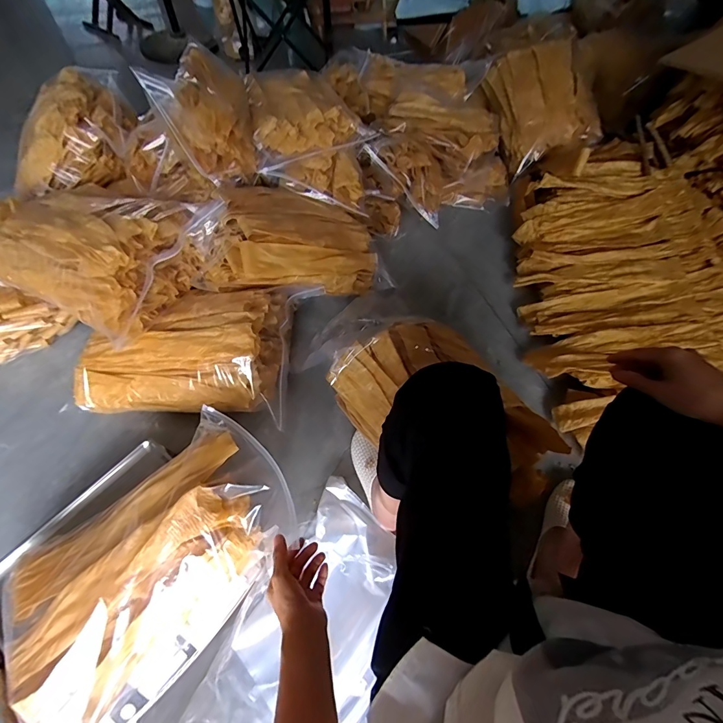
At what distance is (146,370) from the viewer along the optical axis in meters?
0.761

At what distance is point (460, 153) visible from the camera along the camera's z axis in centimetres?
116.3

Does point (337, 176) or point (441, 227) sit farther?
point (441, 227)

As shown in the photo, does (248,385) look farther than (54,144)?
No

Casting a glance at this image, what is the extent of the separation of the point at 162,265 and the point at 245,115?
48.4 centimetres

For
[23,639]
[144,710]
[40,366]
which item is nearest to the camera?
[23,639]

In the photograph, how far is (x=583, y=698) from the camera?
0.216 meters

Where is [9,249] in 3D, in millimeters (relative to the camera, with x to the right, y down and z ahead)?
(-733, -234, 771)

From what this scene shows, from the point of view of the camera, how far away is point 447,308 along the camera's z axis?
1.059 m

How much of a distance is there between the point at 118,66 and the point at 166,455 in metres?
2.344

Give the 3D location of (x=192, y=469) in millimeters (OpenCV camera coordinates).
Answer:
(-271, 172, 591)

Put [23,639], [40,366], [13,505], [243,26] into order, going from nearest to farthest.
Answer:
1. [23,639]
2. [13,505]
3. [40,366]
4. [243,26]

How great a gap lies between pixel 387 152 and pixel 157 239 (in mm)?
698

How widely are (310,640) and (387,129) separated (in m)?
1.273

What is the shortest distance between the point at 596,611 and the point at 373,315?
0.672 m

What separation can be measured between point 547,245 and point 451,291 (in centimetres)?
29.5

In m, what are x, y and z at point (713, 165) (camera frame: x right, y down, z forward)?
(0.988, -0.550, 1.038)

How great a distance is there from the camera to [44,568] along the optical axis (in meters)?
0.544

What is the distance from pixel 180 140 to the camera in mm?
802

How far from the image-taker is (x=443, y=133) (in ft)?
3.803

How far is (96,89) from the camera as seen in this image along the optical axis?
996 mm

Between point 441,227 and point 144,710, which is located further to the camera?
point 441,227

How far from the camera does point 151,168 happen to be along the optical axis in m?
0.940
